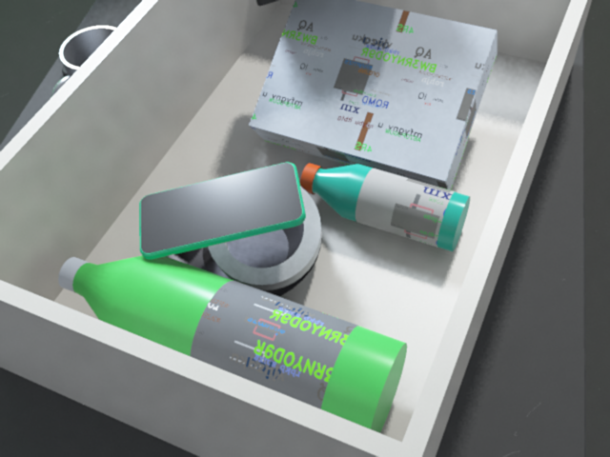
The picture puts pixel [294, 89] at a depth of 75.7 cm.
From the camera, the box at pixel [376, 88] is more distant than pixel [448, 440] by 13.9 cm.
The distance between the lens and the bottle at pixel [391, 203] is 68.4 cm.
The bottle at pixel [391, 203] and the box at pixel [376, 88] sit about 13.0 cm from each other.
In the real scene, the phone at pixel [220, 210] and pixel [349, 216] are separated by 14.6 cm, point to point.
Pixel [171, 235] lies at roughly 61.7 cm from the camera.
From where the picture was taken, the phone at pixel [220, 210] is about 62.4 cm away.
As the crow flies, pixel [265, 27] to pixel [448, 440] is 58.7 cm.
